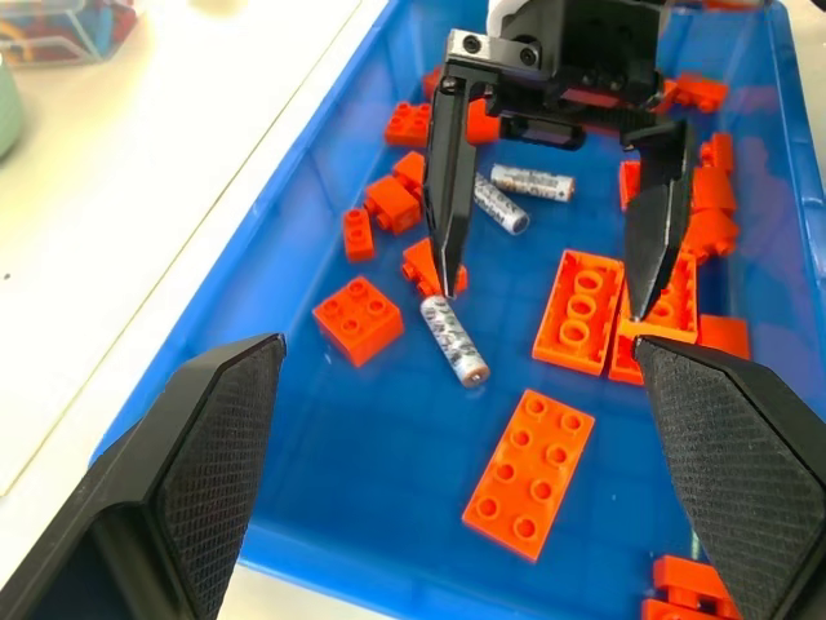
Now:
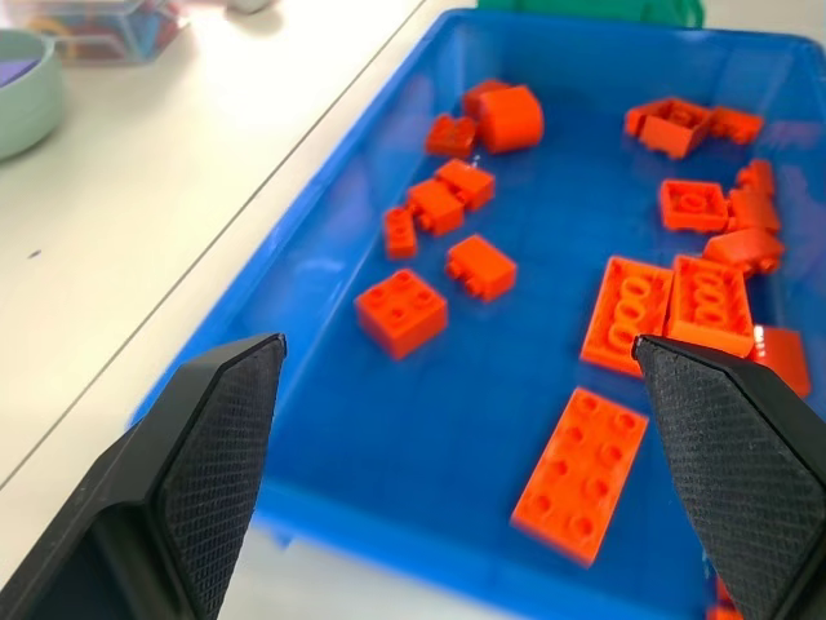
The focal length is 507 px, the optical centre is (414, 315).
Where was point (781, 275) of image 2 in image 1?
[735, 259]
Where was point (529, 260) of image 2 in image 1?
[484, 258]
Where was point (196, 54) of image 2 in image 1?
[154, 46]
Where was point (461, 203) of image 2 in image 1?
[417, 200]
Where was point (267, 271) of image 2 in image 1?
[215, 300]
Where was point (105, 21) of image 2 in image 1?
[55, 20]
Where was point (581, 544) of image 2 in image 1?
[525, 545]
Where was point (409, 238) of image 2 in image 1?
[367, 240]
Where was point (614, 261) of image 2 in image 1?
[568, 254]
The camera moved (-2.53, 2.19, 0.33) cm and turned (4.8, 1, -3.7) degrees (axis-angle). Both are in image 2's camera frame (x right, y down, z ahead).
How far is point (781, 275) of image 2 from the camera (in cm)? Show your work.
Same point in image 1: (735, 259)
Lens distortion: small
Without the rotation = (735, 259) rotated by (-4.8, -1, 3.7) degrees = (723, 322)
Parallax in x = 723 - 781 = -58 px
Pixels from centre = 723 - 414 = 309 px
Depth = (focal length × move right - pixels from centre × move ahead) / parallax = (507 × (-2.53) - 309 × 0.33) / (-58) = (-1282.71 - 101.97) / (-58) = -1384.68 / (-58) = 23.9 cm
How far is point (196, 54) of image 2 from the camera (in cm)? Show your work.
Same point in image 1: (154, 46)
Lens distortion: small
Without the rotation = (154, 46) rotated by (-4.8, -1, 3.7) degrees = (170, 81)
Parallax in y = 81 - 54 = 27 px
Pixels from centre = 81 - 315 = -234 px
Depth = (focal length × move down - pixels from centre × move ahead) / parallax = (507 × 2.19 - (-234) × 0.33) / 27 = (1110.33 - (-77.22)) / 27 = 1187.55 / 27 = 44.0 cm
